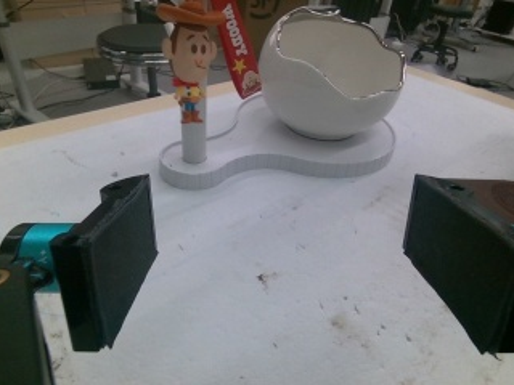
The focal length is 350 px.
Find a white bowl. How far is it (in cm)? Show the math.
Pixel: (307, 85)
Endpoints: (264, 44), (390, 107)
Size in the image = √((390 - 264)² + (107 - 44)²) = 141 px
True size ≈ 12.4 cm
Distance = focal length · true size / size in the image = 350 · 12.4 / 141 = 30.8 cm
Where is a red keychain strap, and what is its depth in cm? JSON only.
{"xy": [238, 50], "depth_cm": 25.9}
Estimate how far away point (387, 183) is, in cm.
31.5
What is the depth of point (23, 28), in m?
1.449
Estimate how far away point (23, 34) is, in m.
1.463
